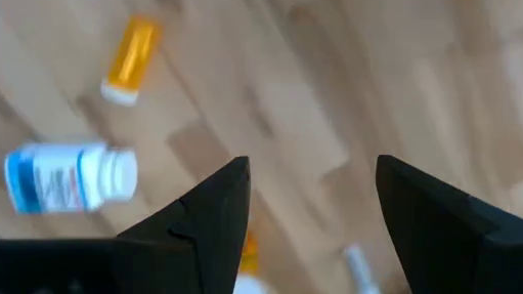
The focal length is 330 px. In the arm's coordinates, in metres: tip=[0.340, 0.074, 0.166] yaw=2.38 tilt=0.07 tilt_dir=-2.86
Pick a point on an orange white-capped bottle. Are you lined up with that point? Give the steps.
Orange white-capped bottle: pixel (122, 82)
Spot straight below the gripper: (291, 74)
Offset right in the picture ≈ -0.131 m
Offset up in the picture ≈ -0.002 m
Picture right, in the arm's axes = (cos(yaw), sin(yaw)) = (cos(2.38), sin(2.38)) = (-0.724, 0.690)
Picture up, in the arm's axes = (-sin(yaw), cos(yaw)) = (-0.690, -0.724)
Move = offset right × picture right + offset up × picture up = -0.131 × (-0.724, 0.690) + (-0.002) × (-0.690, -0.724) = (0.096, -0.089) m
Goal = tip + move = (0.340, 0.074) + (0.096, -0.089) = (0.436, -0.015) m
Length of the move = √(0.096² + (-0.089)²) = 0.131 m
Lined up (within 0.02 m)? 0.131 ≥ 0.02, so no
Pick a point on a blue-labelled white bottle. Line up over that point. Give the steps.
Blue-labelled white bottle: pixel (62, 177)
Spot straight below the gripper: (291, 74)
Offset right in the picture ≈ -0.171 m
Offset up in the picture ≈ -0.068 m
Picture right, in the arm's axes = (cos(yaw), sin(yaw)) = (cos(2.38), sin(2.38)) = (-0.724, 0.690)
Picture up, in the arm's axes = (-sin(yaw), cos(yaw)) = (-0.690, -0.724)
Move = offset right × picture right + offset up × picture up = -0.171 × (-0.724, 0.690) + (-0.068) × (-0.690, -0.724) = (0.171, -0.069) m
Goal = tip + move = (0.340, 0.074) + (0.171, -0.069) = (0.511, 0.005) m
Length of the move = √(0.171² + (-0.069)²) = 0.184 m
Lined up to begin with (within 0.02 m)? 0.184 ≥ 0.02, so no
